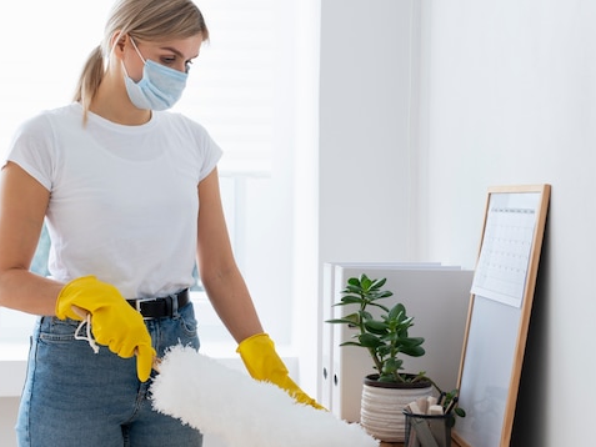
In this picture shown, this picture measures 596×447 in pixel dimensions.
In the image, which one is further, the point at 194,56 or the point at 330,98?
the point at 330,98

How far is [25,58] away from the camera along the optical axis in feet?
9.50

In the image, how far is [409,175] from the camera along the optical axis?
95.6 inches

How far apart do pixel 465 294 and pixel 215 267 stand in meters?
0.47

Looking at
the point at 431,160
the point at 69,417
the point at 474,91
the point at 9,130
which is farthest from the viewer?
the point at 9,130

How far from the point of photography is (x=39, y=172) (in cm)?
154

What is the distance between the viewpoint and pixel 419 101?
7.87 feet

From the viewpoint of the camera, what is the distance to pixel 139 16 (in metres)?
1.59

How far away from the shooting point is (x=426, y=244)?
2302 mm

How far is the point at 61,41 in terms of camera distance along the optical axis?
2.89m

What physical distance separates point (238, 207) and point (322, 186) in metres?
0.72

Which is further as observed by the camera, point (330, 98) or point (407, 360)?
point (330, 98)

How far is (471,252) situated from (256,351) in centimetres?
49

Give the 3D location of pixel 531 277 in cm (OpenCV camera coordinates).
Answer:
(36, 8, 141)

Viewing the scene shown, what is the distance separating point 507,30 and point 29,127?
33.2 inches

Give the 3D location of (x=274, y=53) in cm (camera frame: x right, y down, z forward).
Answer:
(-8, -54, 297)

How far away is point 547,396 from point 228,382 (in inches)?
19.4

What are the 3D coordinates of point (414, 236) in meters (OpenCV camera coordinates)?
(0.30, 0.03, 2.43)

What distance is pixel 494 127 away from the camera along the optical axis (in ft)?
5.61

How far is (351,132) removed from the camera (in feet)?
7.94

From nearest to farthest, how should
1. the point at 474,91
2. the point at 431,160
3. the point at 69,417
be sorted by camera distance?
the point at 69,417, the point at 474,91, the point at 431,160

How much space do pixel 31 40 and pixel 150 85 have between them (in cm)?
144
